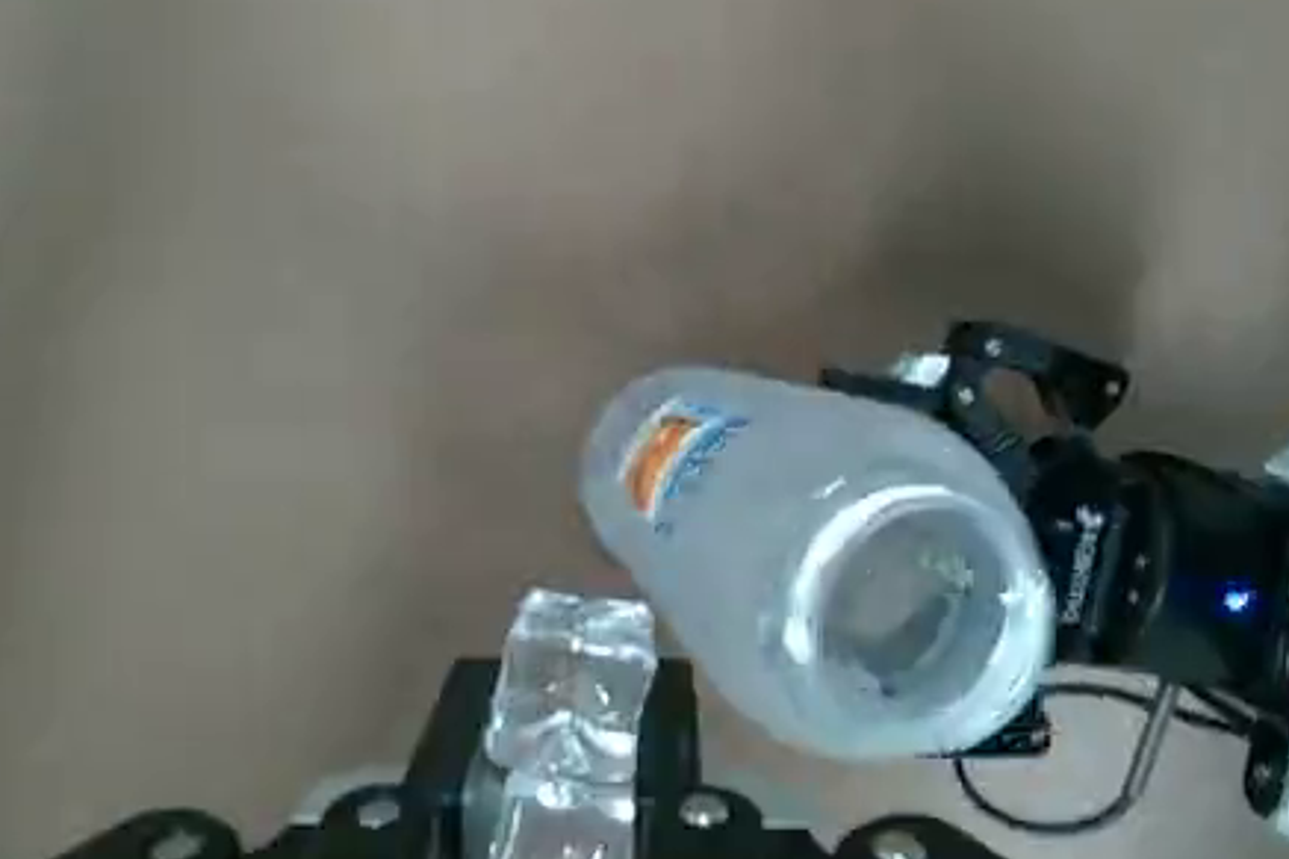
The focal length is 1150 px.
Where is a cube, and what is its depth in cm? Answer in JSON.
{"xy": [561, 763], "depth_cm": 13.8}
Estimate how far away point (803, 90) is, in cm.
48.7
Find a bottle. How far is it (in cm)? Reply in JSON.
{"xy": [824, 565], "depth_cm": 25.1}
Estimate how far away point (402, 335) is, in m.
0.459
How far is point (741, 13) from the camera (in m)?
0.479
